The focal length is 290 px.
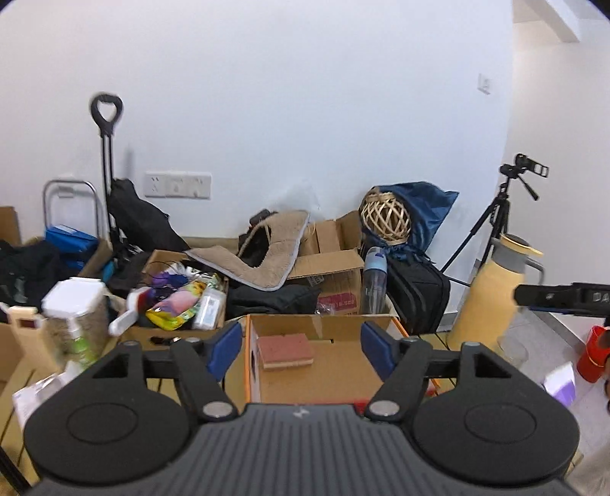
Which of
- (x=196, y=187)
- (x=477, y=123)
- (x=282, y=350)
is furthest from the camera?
(x=477, y=123)

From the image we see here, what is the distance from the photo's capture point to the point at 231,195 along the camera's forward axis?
981 mm

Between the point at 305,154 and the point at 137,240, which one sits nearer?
the point at 137,240

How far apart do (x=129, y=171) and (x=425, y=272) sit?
110.8 cm

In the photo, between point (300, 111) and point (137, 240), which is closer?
point (137, 240)

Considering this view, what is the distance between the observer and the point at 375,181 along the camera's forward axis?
3.474 feet

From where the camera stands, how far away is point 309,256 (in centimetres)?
73.9

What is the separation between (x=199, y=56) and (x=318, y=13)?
1.475 ft

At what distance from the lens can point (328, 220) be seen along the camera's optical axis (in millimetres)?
1029

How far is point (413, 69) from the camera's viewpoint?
0.889m

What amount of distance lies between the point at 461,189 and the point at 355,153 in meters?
0.571

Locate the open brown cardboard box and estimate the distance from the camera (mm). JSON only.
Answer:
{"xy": [343, 368], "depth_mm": 526}

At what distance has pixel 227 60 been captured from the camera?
773mm

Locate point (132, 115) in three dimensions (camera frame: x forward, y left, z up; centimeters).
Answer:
(77.9, 59.6, 49.4)

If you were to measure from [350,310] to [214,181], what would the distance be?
0.630m

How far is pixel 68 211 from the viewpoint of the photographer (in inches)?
33.00

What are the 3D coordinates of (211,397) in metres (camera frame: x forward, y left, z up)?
(0.063, 0.023, -0.036)

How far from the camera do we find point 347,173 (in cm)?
102.8
